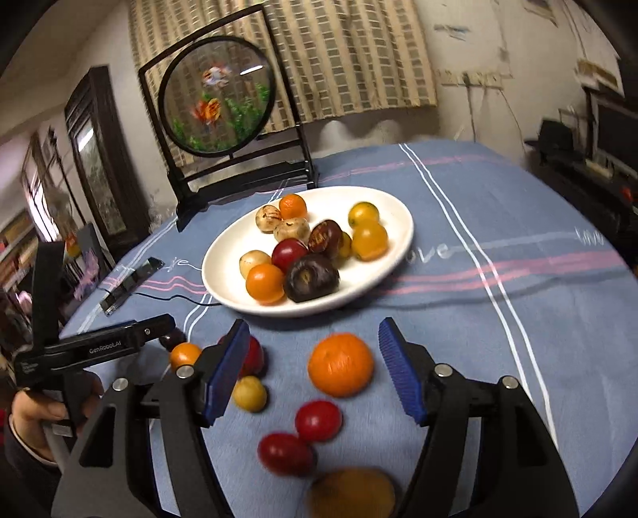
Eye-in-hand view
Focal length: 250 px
Checking: how far is the surface at 422,212 from my camera right now? Answer in cm. Use a full sentence.
The camera's distance to the surface at 422,212 comes out to 29.6 cm.
Which would the camera see as farther away: the surface at 180,162 or the surface at 473,353? Use a full sentence.
Given the surface at 180,162 and the surface at 473,353, the farther one from the lens is the surface at 180,162.
Ranking the surface at 132,269 and the surface at 326,83 by distance from the camera, which comes out farther? Use a full sentence.
Checking the surface at 132,269 against the surface at 326,83, the farther from the camera turns out to be the surface at 326,83.
